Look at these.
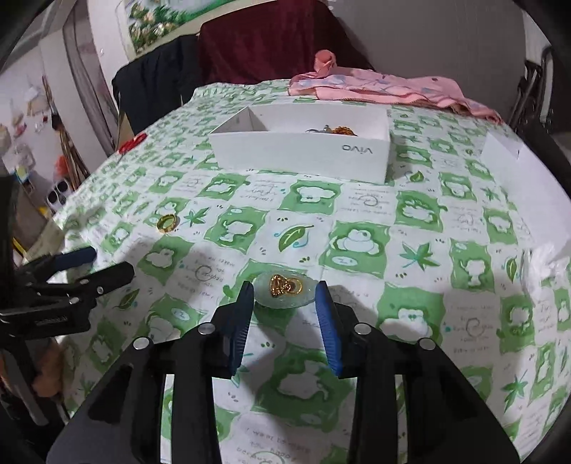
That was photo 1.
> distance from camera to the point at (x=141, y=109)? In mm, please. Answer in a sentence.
From the viewpoint of this photo, the point at (x=141, y=109) is 764 millimetres away.
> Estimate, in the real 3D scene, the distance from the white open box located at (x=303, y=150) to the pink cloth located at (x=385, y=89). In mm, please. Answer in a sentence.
The direct distance between the white open box located at (x=303, y=150) and the pink cloth located at (x=385, y=89) works out to 343 millimetres.
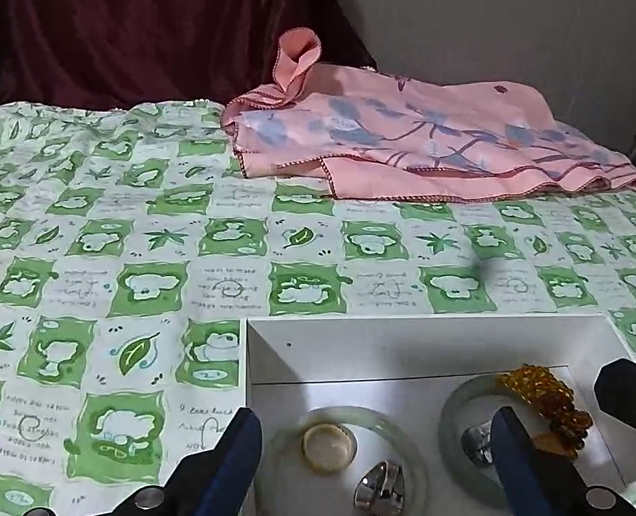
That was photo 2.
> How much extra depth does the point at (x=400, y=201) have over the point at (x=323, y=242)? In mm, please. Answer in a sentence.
The distance from the camera to the point at (x=400, y=201) exceeds that to the point at (x=323, y=242) by 49 millimetres.
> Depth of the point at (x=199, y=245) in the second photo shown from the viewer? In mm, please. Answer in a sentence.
The point at (x=199, y=245) in the second photo shown sits 264 millimetres from the camera.
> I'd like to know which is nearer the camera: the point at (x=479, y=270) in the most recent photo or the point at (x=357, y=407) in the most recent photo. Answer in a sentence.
For the point at (x=479, y=270) in the most recent photo versus the point at (x=357, y=407) in the most recent photo, closer to the camera is the point at (x=357, y=407) in the most recent photo.
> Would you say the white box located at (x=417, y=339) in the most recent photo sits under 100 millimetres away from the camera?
no
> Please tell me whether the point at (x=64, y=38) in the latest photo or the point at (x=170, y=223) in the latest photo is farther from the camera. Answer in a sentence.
Looking at the point at (x=64, y=38) in the latest photo and the point at (x=170, y=223) in the latest photo, the one further back is the point at (x=64, y=38) in the latest photo.
